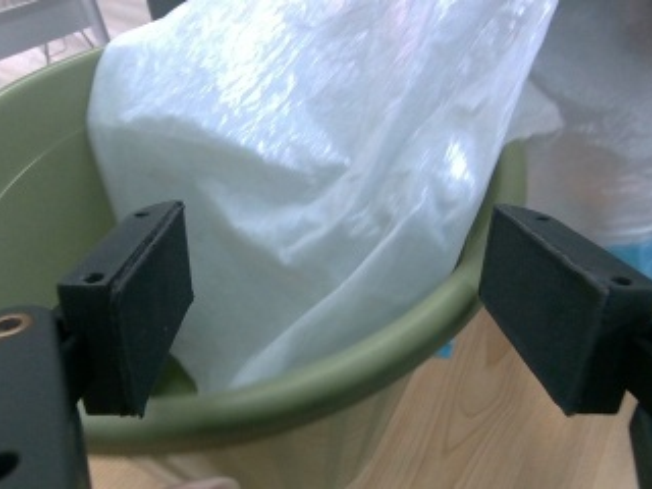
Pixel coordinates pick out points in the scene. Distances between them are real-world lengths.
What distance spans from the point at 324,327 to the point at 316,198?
1.88 inches

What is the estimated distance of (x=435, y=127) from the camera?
150 mm

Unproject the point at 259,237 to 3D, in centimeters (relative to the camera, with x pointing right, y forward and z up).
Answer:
(-2.5, 16.7, 0.3)

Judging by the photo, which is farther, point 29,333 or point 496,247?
point 496,247

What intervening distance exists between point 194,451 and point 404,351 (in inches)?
2.25

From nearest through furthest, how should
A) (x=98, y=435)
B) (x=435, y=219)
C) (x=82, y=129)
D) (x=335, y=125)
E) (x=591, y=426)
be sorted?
(x=98, y=435) → (x=435, y=219) → (x=335, y=125) → (x=82, y=129) → (x=591, y=426)

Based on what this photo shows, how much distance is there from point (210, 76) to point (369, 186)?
0.089 meters

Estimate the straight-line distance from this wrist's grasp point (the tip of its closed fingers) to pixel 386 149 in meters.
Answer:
0.056

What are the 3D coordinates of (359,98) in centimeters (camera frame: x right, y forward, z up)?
(1.2, 16.6, 5.5)

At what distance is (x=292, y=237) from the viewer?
16.3cm

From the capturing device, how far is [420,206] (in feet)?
0.459

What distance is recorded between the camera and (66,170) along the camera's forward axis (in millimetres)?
212

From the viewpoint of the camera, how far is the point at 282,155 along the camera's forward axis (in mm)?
168

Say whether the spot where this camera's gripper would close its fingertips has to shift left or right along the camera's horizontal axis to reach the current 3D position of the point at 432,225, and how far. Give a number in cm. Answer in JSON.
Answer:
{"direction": "right", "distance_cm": 3.2}

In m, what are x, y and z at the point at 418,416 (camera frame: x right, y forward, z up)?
(0.060, 0.287, -0.111)

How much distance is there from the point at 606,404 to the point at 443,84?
0.110 m

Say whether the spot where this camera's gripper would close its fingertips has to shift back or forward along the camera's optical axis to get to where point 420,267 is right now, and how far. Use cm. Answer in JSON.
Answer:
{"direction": "forward", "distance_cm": 3.3}

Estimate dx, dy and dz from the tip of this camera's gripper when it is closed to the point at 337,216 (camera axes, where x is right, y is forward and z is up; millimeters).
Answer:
(3, 48, 5)

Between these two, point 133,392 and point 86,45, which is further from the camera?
point 86,45

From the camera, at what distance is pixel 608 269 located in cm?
7.9

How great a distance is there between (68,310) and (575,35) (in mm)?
205

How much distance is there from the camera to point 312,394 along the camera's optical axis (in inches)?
4.16

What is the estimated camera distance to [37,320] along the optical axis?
0.070 m

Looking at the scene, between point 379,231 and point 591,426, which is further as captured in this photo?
point 591,426

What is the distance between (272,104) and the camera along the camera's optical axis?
17.6 centimetres

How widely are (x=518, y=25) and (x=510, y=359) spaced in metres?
0.236

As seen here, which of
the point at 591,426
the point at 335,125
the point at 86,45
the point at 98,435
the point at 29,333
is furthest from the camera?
the point at 86,45
